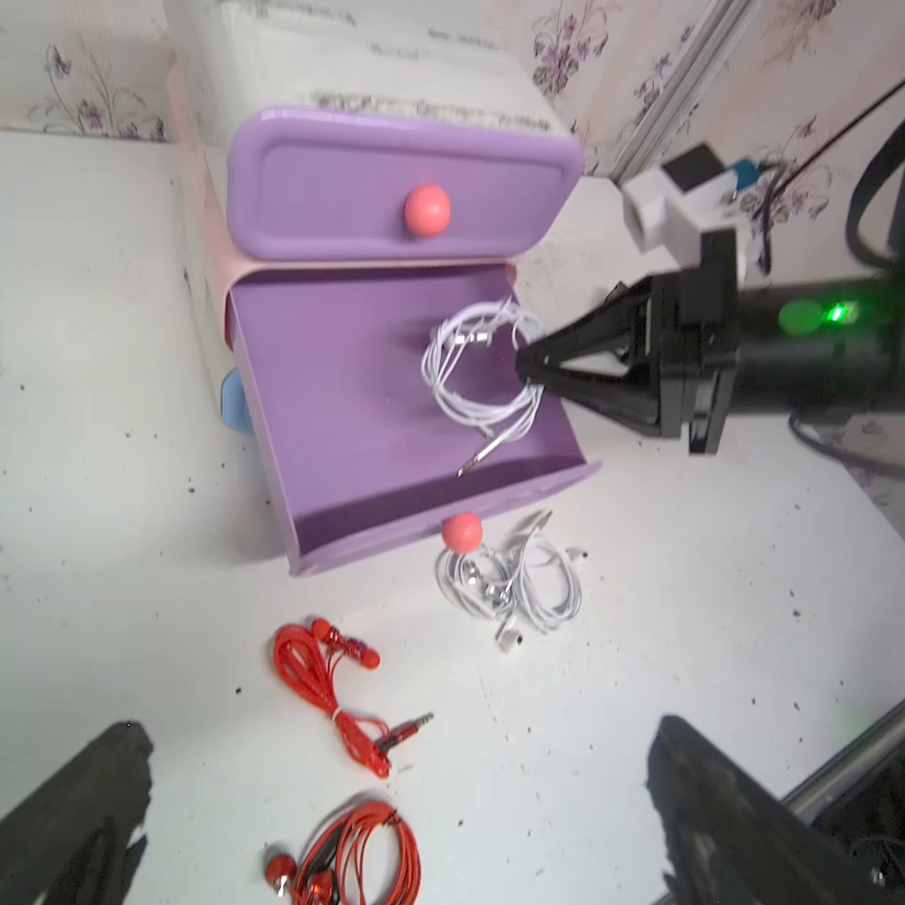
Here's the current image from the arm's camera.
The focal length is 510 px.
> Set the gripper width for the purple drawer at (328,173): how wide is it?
7.2 centimeters
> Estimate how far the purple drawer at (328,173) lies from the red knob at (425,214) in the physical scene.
5.2 centimeters
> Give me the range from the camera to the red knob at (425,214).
26.0 centimeters
